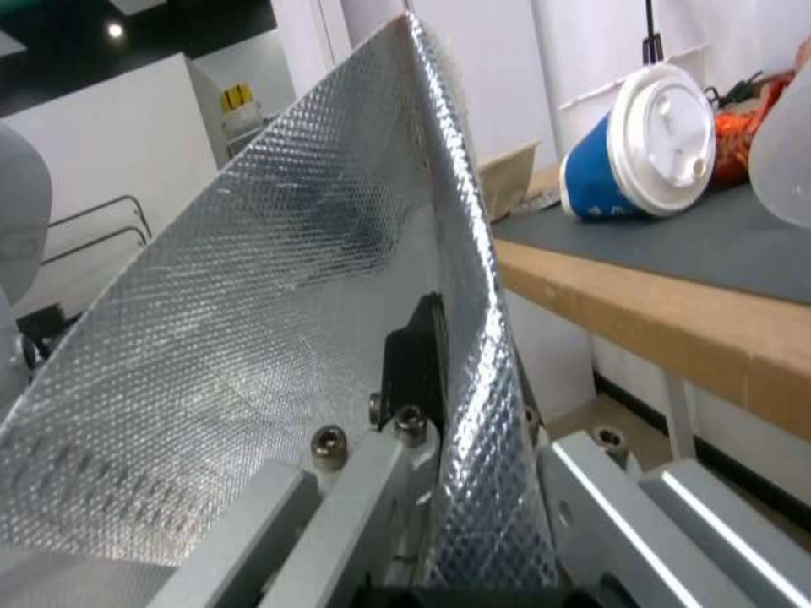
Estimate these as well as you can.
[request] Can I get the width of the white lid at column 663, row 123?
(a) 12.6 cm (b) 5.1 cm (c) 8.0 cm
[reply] c
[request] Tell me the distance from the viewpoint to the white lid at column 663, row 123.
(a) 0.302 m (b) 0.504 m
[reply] a
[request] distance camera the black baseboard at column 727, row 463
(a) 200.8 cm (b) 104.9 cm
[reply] b
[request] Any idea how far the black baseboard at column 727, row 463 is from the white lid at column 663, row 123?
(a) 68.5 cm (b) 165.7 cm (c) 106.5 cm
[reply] c
